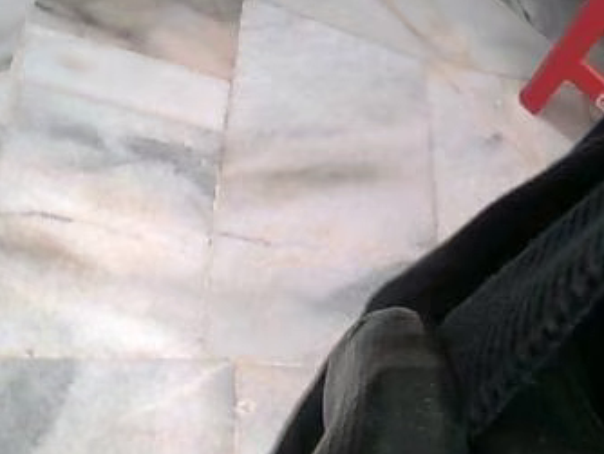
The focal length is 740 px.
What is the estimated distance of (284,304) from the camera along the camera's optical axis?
93.6cm

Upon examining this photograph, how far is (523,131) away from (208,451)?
2.571 feet

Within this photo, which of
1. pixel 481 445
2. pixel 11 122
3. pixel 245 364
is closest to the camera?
pixel 481 445

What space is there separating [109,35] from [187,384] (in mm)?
603

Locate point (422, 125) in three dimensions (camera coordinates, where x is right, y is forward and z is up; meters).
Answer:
(0.200, 1.203, 0.166)

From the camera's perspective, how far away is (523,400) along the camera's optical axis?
0.202 feet

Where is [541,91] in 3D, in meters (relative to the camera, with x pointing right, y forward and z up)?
(0.425, 1.271, 0.241)

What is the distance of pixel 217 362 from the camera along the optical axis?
0.87 metres

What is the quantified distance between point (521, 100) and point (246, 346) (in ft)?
2.38

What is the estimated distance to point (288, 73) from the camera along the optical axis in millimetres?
1212

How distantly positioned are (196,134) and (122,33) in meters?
0.23

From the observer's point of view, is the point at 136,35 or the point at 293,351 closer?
the point at 293,351

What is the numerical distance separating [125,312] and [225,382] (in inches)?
5.76

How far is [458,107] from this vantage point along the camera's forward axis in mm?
1255

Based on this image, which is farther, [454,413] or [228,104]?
[228,104]

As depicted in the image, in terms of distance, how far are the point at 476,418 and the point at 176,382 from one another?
2.693 ft

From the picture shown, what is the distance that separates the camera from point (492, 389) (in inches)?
2.44

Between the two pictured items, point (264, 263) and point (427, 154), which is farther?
point (427, 154)

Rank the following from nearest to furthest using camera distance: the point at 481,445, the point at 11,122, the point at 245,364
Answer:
the point at 481,445
the point at 245,364
the point at 11,122

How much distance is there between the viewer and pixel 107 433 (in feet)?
2.64

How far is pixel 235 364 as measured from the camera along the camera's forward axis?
876 millimetres

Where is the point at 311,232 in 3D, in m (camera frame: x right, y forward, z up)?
(0.017, 1.014, -0.008)

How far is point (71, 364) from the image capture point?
0.84 meters
